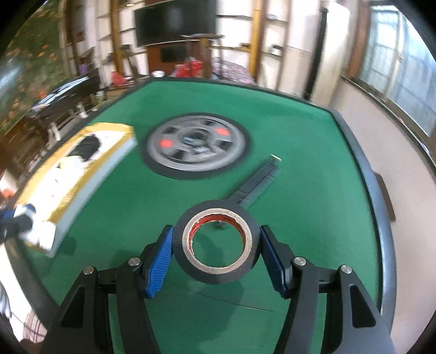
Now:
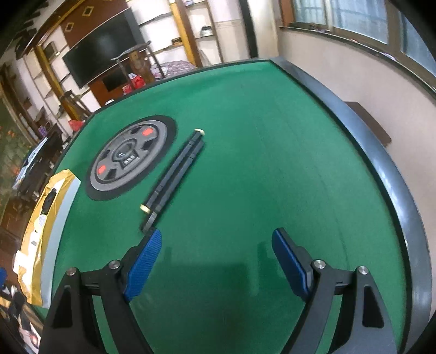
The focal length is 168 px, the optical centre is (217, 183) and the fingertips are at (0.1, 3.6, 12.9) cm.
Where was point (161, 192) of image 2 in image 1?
[241, 198]
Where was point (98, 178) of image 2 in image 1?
[160, 150]
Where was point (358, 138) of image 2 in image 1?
[376, 212]
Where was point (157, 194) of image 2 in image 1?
[240, 198]
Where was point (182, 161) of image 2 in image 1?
[262, 179]
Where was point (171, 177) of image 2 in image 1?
[251, 188]
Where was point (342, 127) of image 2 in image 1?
[369, 199]
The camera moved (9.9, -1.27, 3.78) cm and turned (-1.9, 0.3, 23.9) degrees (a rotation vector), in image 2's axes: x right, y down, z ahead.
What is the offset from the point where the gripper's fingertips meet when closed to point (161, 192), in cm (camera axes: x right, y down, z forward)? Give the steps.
In image 1: (241, 198)
Lens distortion: small
With the camera's turn undone = (241, 198) rotated by (1.9, -0.3, -23.9) degrees = (243, 182)
Shift in x = 243 - 161 = 82 px
Pixels from centre = 243 - 217 = 26 px
Depth = (focal length * move right - pixels from centre * move ahead) / shift = (168 * 9.9 - 26 * 3.78) / 82 = (1663.2 - 98.28) / 82 = 1564.92 / 82 = 19.1 cm
Right of the camera ≈ -6.5 cm
Down from the camera ≈ 1.1 cm
Offset = (right, down, depth) - fingertips = (-6.5, 1.1, 19.1) - (0.1, 3.6, 12.9) = (-6.6, -2.5, 6.2) cm
Between the fingers? no
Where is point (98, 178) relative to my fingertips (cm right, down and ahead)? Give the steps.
In image 1: (160, 150)
Lens distortion: too large to triangulate
Estimated depth ≈ 26.1 cm
Right of the camera ≈ -22.5 cm
Down from the camera ≈ -0.9 cm
Offset = (right, down, depth) - fingertips = (-22.5, -0.9, 26.1) - (0.1, 3.6, 12.9) = (-22.6, -4.5, 13.2) cm
Between the fingers? no
